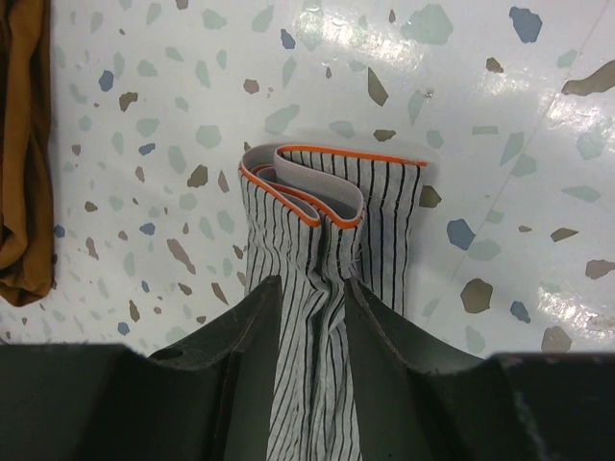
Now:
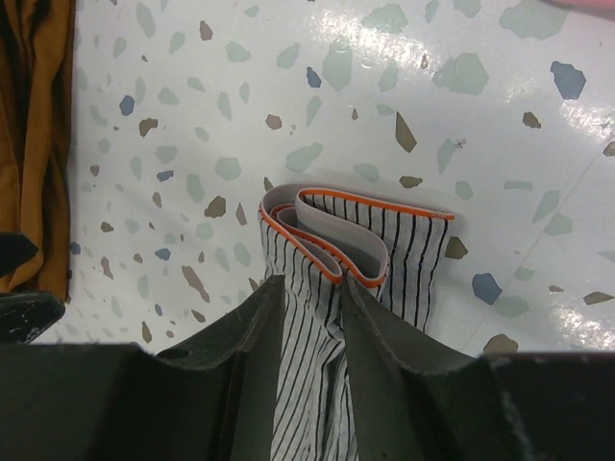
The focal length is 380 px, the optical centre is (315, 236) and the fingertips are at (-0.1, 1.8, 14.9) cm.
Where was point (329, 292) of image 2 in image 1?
[308, 237]
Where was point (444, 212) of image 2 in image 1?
[416, 159]
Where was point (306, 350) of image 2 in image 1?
[291, 309]
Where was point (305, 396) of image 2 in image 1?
[292, 356]
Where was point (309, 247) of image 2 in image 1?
[288, 197]
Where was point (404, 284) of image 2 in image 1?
[381, 232]
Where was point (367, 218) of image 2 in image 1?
[343, 169]
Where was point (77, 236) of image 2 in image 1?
[61, 219]
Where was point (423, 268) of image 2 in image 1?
[398, 215]
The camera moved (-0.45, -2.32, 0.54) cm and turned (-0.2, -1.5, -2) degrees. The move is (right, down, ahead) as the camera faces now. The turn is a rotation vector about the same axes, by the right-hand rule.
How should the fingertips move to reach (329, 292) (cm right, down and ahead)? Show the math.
In image 1: (308, 237)
Lens distortion: small
Corrected for the turn = (308, 237) rotated by (0.2, 1.5, 2) degrees = (318, 236)
Shift in y = 236 − 292 = -56 px
Pixels from centre = 236 − 236 = 0 px
Depth = (focal length × move down − pixels from centre × move ahead) ÷ shift = (380 × (-2.32) − 0 × 0.54) ÷ (-56) = (-881.6 − 0) ÷ (-56) = -881.6 ÷ (-56) = 15.7 cm
Right of the camera = (x − centre x) × depth ÷ focal length = (329 − 315) × 15.7 ÷ 380 = 0.6 cm
Down from the camera = (y − centre y) × depth ÷ focal length = (292 − 236) × 15.7 ÷ 380 = 2.3 cm
From the fingertips = (right, down, depth) − fingertips = (0.6, 2.3, 15.7) − (-0.1, 1.8, 14.9) = (0.7, 0.5, 0.8) cm
If I closed now, would that point be between the fingertips? maybe
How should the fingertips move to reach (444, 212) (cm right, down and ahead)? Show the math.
In image 1: (416, 159)
Lens distortion: small
Corrected for the turn = (416, 159) rotated by (0.2, 1.5, 2) degrees = (429, 161)
Shift in y = 161 − 212 = -51 px
Pixels from centre = 161 − 236 = -75 px
Depth = (focal length × move down − pixels from centre × move ahead) ÷ shift = (380 × (-2.32) − (-75) × 0.54) ÷ (-51) = (-881.6 − (-40.5)) ÷ (-51) = -841.1 ÷ (-51) = 16.5 cm
Right of the camera = (x − centre x) × depth ÷ focal length = (444 − 315) × 16.5 ÷ 380 = 5.6 cm
Down from the camera = (y − centre y) × depth ÷ focal length = (212 − 236) × 16.5 ÷ 380 = -1.0 cm
From the fingertips = (right, down, depth) − fingertips = (5.6, -1.0, 16.5) − (-0.1, 1.8, 14.9) = (5.7, -2.8, 1.6) cm
If I closed now, would that point be between the fingertips? no
